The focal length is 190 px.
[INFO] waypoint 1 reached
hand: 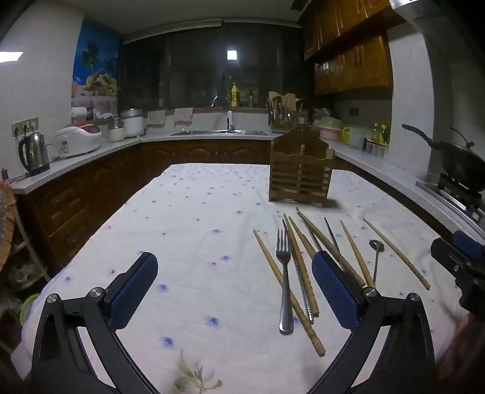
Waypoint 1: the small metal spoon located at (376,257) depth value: 0.23 metres
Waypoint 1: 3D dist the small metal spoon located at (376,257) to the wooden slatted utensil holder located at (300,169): 0.24 metres
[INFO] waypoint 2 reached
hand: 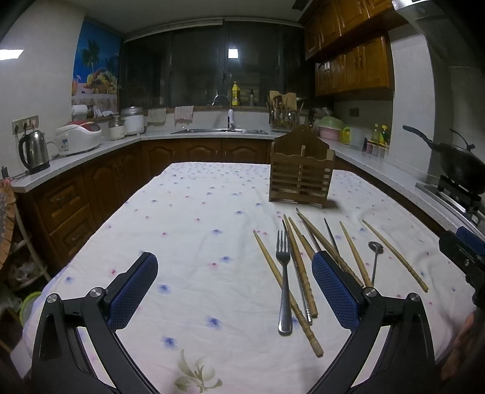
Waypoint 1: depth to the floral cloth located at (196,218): 0.35 metres
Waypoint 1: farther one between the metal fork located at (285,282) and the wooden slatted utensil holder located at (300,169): the wooden slatted utensil holder
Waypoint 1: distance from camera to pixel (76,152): 0.84 metres
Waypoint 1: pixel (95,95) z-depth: 1.36 metres
